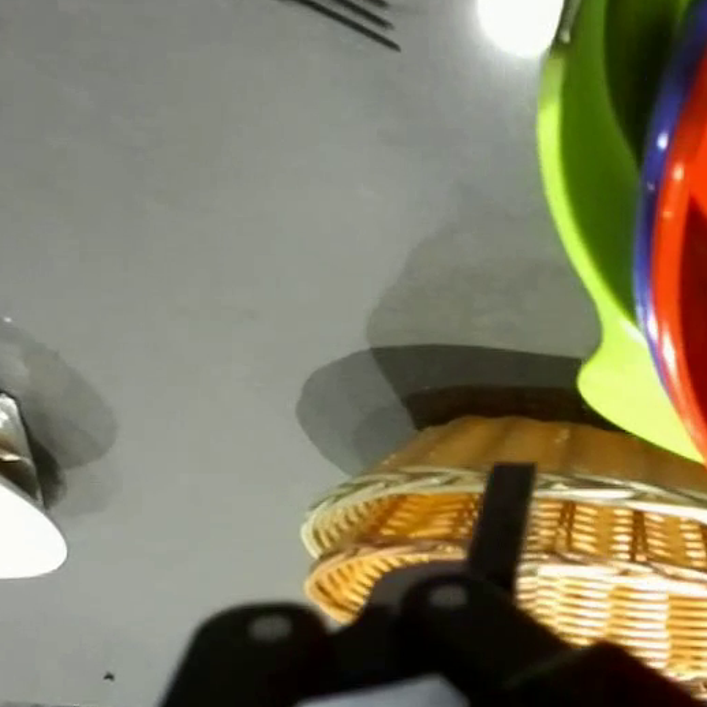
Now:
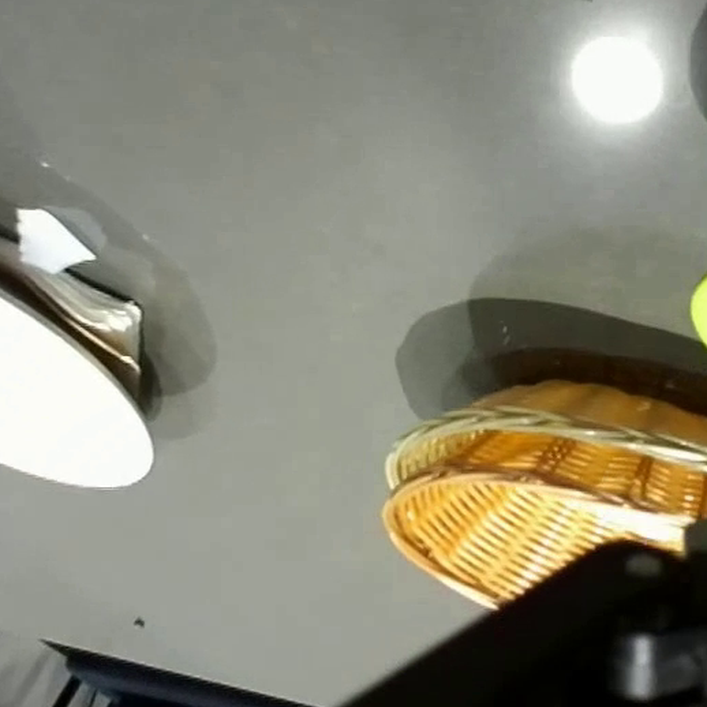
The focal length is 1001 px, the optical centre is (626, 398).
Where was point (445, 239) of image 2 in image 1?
[316, 296]
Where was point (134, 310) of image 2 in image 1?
[8, 403]
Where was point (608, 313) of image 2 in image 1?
[506, 347]
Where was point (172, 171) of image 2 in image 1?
[4, 263]
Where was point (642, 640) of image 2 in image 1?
on the gripper
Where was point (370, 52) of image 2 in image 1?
[181, 120]
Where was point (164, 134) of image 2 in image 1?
out of view
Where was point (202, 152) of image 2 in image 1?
[30, 241]
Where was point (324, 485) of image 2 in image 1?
[256, 537]
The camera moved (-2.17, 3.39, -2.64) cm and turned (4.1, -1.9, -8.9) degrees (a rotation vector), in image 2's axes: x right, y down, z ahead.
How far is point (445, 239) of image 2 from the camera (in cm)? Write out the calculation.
Match in image 1: (316, 296)
Lens distortion: small
Corrected for the turn = (316, 296) rotated by (-4.1, 1.9, 8.9) degrees = (367, 325)
Shift in y = 325 - 239 = 86 px
Pixels from centre = 325 - 398 = -73 px
Depth = (focal length × move down - pixels from centre × move ahead) / shift = (1001 × 3.39 - (-73) × (-2.64)) / 86 = (3393.39 - 192.72) / 86 = 3200.67 / 86 = 37.2 cm
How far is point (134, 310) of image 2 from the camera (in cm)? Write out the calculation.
Match in image 1: (8, 403)
Lens distortion: small
Corrected for the turn = (8, 403) rotated by (-4.1, 1.9, 8.9) degrees = (54, 382)
Shift in x = 54 - 134 = -80 px
Pixels from centre = 54 - 626 = -572 px
Depth = (focal length × move right - pixels from centre × move ahead) / shift = (1001 × (-2.17) - (-572) × (-2.64)) / (-80) = (-2172.17 - 1510.08) / (-80) = -3682.25 / (-80) = 46.0 cm
